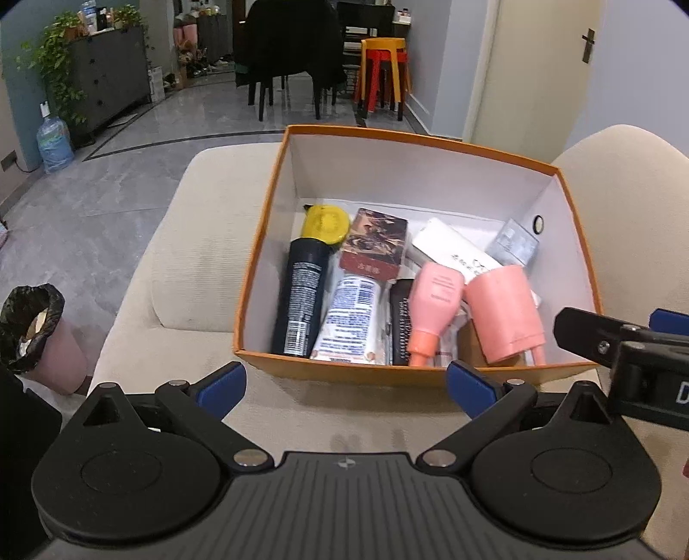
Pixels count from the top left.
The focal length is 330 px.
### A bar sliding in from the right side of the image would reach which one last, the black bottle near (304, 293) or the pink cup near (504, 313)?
the black bottle

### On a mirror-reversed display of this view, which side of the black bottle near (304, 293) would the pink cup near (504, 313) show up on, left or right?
left

